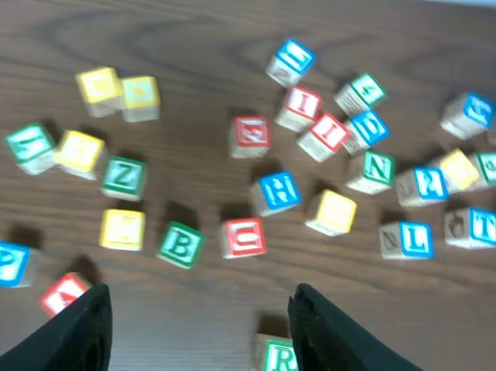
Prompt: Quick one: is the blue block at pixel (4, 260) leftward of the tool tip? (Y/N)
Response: Y

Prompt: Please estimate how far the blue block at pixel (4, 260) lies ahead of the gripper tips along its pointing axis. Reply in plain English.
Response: The approach-axis offset between the TCP and the blue block at pixel (4, 260) is 134 millimetres.

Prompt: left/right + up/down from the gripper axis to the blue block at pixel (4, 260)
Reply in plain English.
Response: Aligning the claw with the blue block at pixel (4, 260) in gripper coordinates takes 147 millimetres left and 93 millimetres down.

